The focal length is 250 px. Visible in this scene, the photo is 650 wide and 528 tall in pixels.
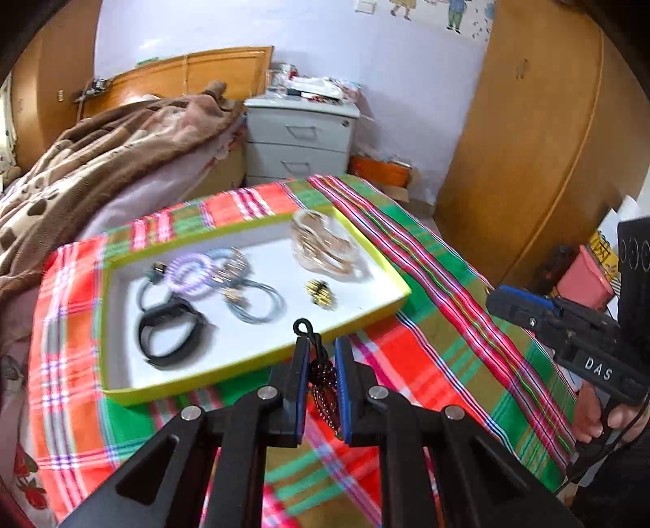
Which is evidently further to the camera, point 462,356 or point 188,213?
point 188,213

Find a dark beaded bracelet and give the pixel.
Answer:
(324, 386)

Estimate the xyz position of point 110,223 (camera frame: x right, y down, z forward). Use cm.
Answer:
(-41.4, -11.0, 35.1)

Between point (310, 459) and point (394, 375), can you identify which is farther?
point (394, 375)

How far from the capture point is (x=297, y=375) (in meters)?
0.09

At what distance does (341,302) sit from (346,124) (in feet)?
2.45

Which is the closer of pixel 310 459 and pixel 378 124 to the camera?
pixel 310 459

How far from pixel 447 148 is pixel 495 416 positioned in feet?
4.57

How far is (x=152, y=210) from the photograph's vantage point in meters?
0.47

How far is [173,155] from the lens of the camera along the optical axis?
1.550 ft

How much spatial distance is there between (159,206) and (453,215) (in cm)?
125.7

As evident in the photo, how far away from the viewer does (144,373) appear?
159 mm

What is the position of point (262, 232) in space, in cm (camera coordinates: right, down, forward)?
(-6.8, -5.4, 27.9)

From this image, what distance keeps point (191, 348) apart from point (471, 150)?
4.351ft

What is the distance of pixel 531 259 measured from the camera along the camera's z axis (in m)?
0.63

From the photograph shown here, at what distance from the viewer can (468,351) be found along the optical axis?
225mm

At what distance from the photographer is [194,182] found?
601mm

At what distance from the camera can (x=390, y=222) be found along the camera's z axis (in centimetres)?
35.6
